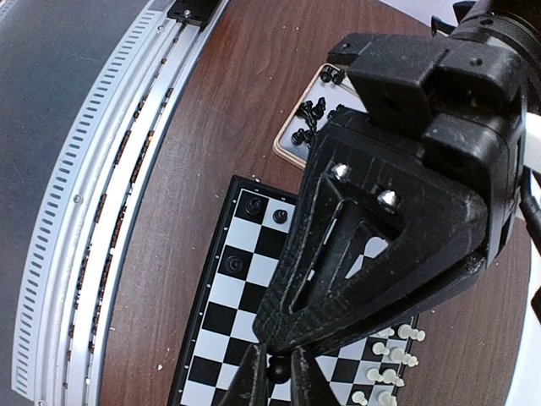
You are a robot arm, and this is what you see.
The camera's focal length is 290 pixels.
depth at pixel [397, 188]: 7.2 centimeters
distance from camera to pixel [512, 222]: 9.1 centimeters
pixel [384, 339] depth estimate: 30.9 centimeters
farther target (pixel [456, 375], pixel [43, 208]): pixel [456, 375]
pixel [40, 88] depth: 30.0 centimeters
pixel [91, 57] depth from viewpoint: 32.6 centimeters
